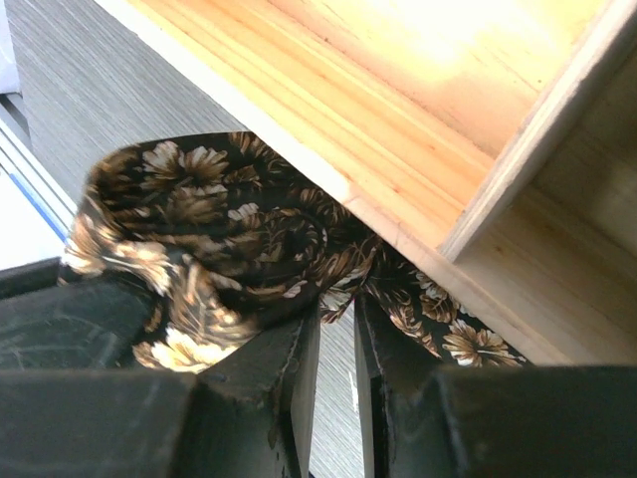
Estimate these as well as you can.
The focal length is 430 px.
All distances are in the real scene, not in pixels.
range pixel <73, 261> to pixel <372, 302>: 7.7 cm
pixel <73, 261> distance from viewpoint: 10.6 cm
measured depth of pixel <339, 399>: 20.9 cm
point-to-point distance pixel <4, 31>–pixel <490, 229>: 42.7 cm
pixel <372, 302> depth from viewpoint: 12.3 cm
